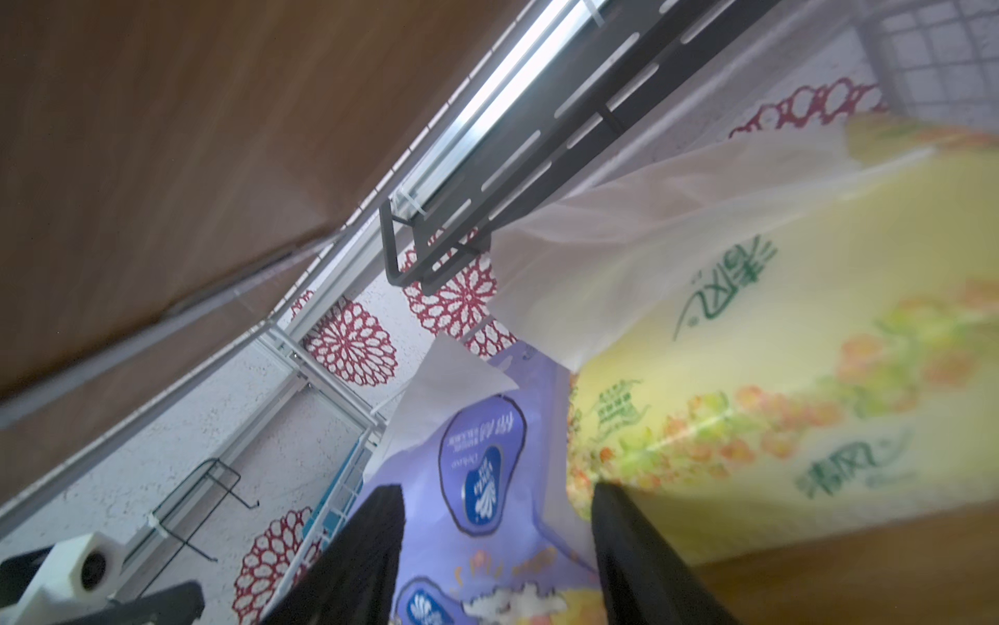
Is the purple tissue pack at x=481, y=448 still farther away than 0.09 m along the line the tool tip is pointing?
no
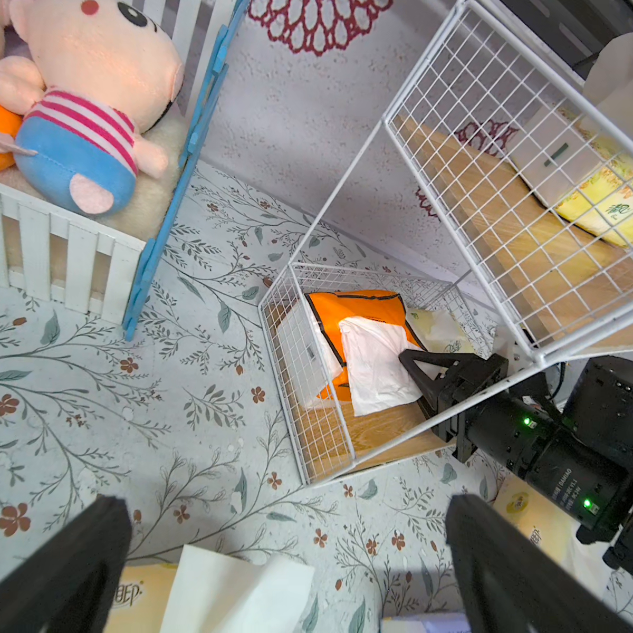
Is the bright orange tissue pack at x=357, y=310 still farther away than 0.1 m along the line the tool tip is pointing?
yes
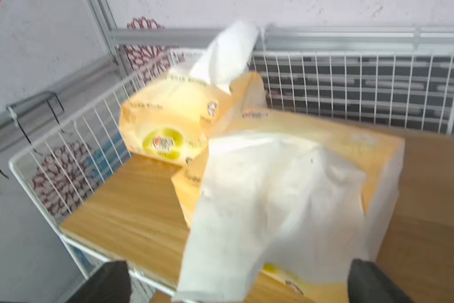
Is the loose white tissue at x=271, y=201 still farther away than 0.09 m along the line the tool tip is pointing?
no
